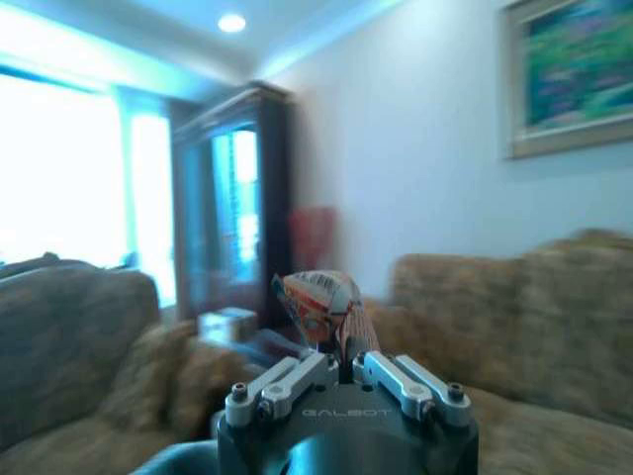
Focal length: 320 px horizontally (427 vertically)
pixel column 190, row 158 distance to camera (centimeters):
371.1
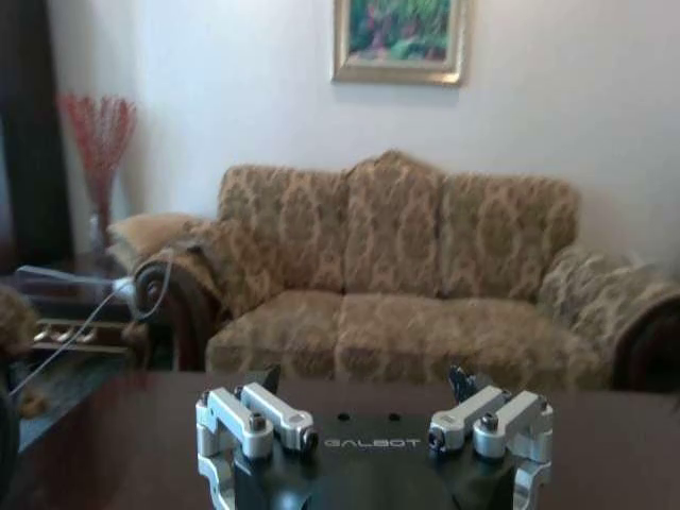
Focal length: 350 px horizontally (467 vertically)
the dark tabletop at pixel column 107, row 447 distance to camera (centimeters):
74.7
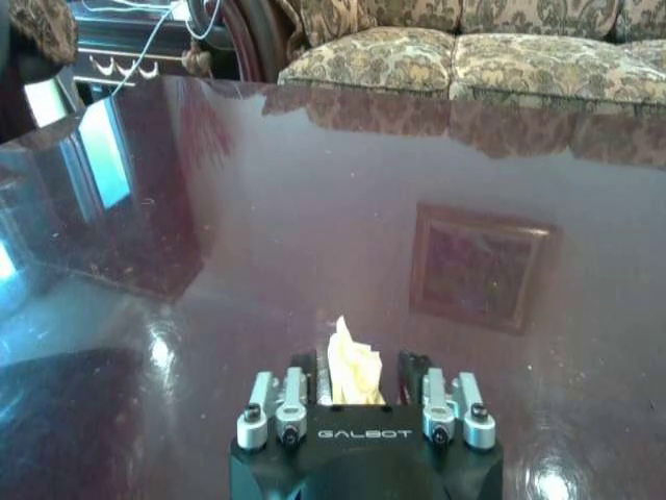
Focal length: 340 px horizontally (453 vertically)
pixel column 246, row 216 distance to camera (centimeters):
36.6
